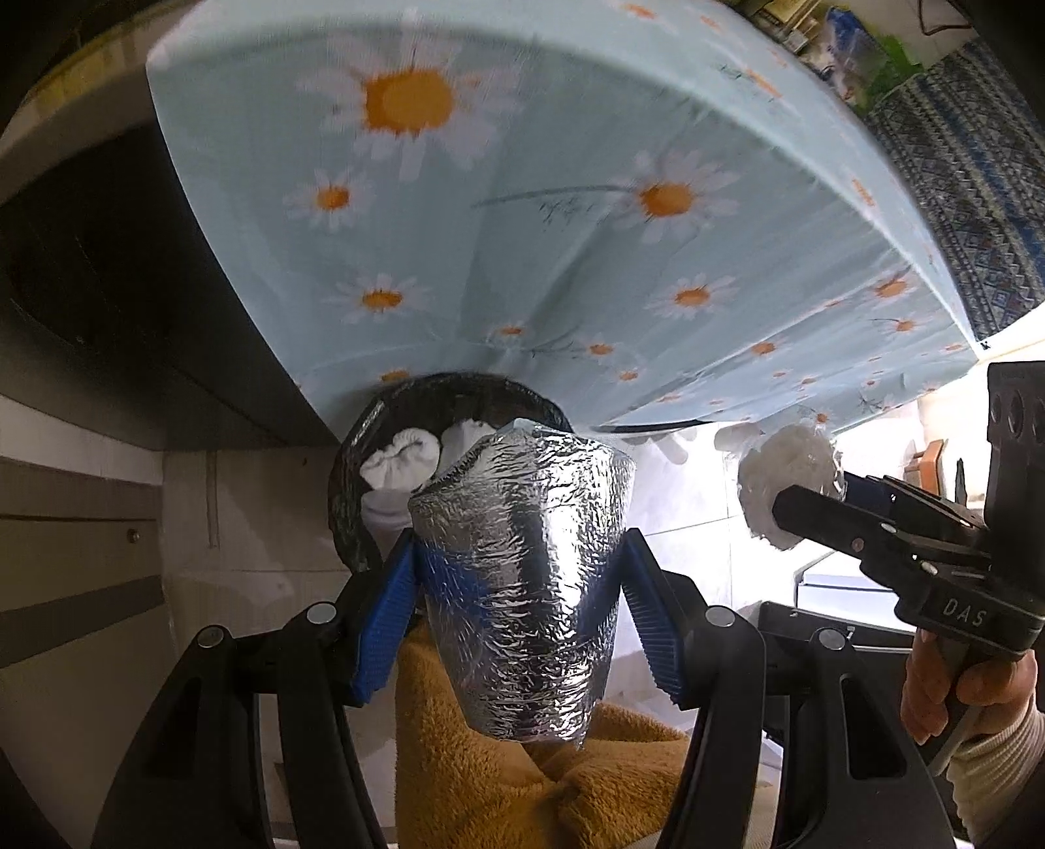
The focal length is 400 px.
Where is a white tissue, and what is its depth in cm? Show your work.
Location: (408, 461)
Edge pixels: (374, 488), (435, 437)
Apparent span = sqrt((435 - 374)**2 + (488 - 437)**2) = 80 px
True span ~ 8.6 cm
Depth = focal length * true span / apparent span = 400 * 8.6 / 80 = 43.0 cm
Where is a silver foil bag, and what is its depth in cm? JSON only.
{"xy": [520, 529], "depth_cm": 8.9}
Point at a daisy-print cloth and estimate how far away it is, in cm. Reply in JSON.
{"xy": [626, 210], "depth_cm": 14.6}
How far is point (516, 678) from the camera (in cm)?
8.5
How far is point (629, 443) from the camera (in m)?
1.07
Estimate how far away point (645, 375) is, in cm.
37.5
